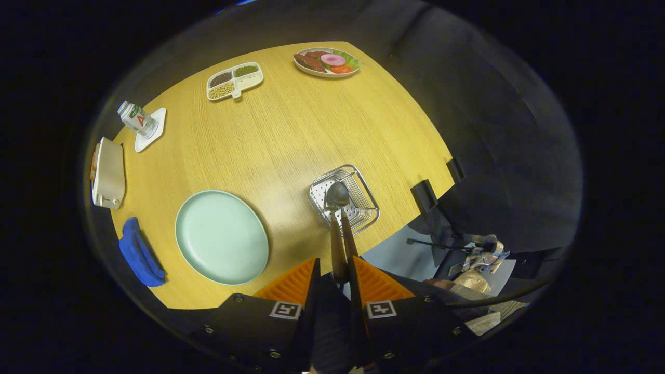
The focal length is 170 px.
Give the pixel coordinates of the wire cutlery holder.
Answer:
[357, 217]

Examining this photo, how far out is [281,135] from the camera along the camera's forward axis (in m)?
0.33

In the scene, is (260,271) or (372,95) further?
(372,95)

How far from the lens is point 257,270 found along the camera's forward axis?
0.24 m

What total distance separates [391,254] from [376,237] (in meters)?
1.08

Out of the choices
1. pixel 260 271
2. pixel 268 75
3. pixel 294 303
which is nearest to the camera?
pixel 294 303

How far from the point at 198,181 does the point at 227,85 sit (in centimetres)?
30.8

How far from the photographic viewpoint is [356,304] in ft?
0.24

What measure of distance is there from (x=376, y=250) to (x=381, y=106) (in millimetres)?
1147

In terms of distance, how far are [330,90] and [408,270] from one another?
1603 millimetres

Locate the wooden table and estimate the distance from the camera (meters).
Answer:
[291,135], 0.330 meters

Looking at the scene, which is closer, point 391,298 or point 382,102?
point 391,298

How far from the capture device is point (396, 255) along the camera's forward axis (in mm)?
1245

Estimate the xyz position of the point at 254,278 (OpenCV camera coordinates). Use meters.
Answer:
(-0.147, 0.181, 0.228)

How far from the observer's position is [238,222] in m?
0.27

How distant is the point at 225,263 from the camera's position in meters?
0.24

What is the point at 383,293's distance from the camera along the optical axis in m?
0.08

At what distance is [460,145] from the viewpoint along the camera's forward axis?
0.42 m

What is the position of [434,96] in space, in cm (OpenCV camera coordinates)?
(31.9, -35.1, 39.6)
